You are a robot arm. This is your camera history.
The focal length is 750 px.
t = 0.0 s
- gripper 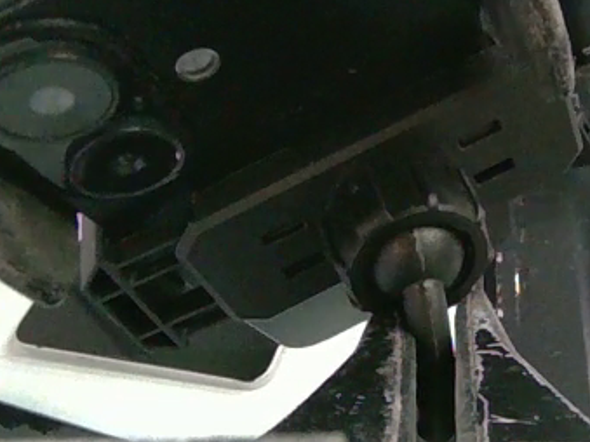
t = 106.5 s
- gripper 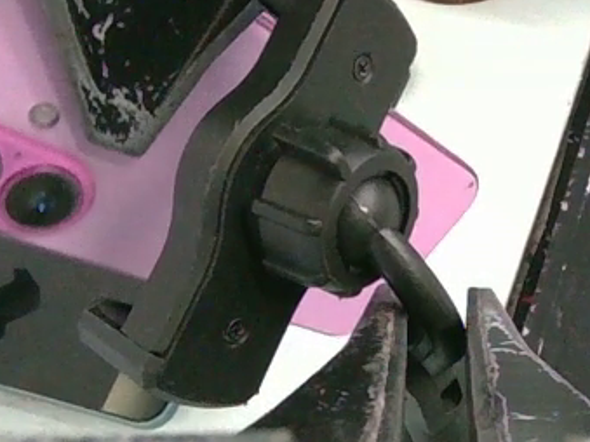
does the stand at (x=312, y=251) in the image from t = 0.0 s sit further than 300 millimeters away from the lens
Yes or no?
No.
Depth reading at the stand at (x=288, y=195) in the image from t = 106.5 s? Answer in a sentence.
As far as I can tell, the stand at (x=288, y=195) in the image from t = 106.5 s is 124 millimeters from the camera.
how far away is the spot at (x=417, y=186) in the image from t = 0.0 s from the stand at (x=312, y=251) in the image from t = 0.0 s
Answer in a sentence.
Measured point to point, the stand at (x=312, y=251) in the image from t = 0.0 s and the spot at (x=417, y=186) in the image from t = 0.0 s are 24 millimeters apart.
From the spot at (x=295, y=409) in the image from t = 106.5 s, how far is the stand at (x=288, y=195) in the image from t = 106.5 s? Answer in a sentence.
Taking depth into account, the spot at (x=295, y=409) in the image from t = 106.5 s and the stand at (x=288, y=195) in the image from t = 106.5 s are 43 millimeters apart.
